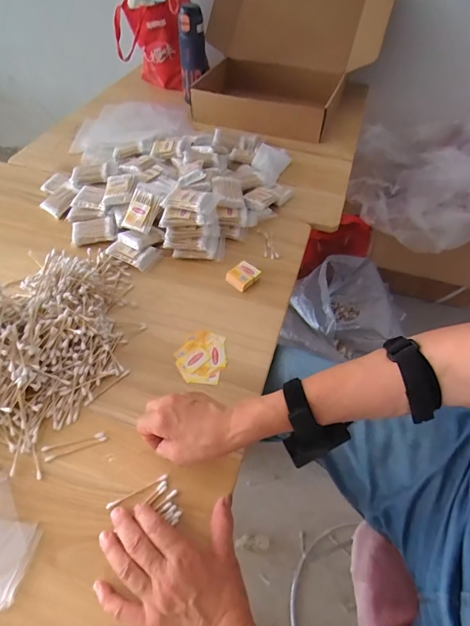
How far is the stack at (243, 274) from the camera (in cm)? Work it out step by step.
Opposite edges: (232, 286), (254, 266)
Physical span ≈ 5.1 cm
Span in pixels = √((254 - 232)² + (286 - 266)²) = 30 px
Focal length ≈ 370 px
Depth = focal length · physical span / span in pixels = 370 · 5.1 / 30 = 62.9 cm
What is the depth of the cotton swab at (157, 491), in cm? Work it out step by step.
Opposite edges: (106, 509), (168, 477)
Physical span ≈ 8.0 cm
Span in pixels = √((168 - 106)² + (509 - 477)²) = 70 px
Depth = focal length · physical span / span in pixels = 370 · 8.0 / 70 = 42.3 cm
